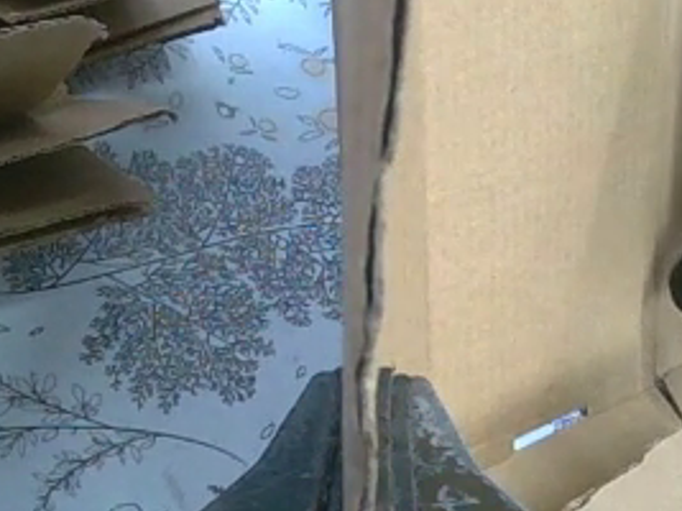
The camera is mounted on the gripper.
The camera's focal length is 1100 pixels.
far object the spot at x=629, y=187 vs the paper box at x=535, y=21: The spot at x=629, y=187
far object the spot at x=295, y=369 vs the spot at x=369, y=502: The spot at x=295, y=369
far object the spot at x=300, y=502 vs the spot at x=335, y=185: The spot at x=335, y=185
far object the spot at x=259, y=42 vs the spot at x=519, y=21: The spot at x=259, y=42
